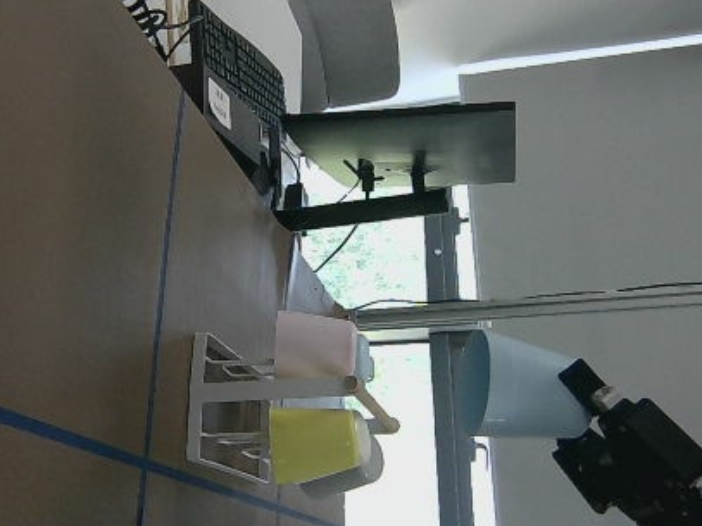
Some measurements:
viewer distance to point (376,142):
118.2cm.
how much farther point (347,440) is than point (104,471):
15.2cm.
distance point (162,121) to point (347,440):
36.6cm.
camera distance point (162,121) minus point (666,423):
16.3cm.
3D distance between point (104,471) and point (666,423):
43.7cm.
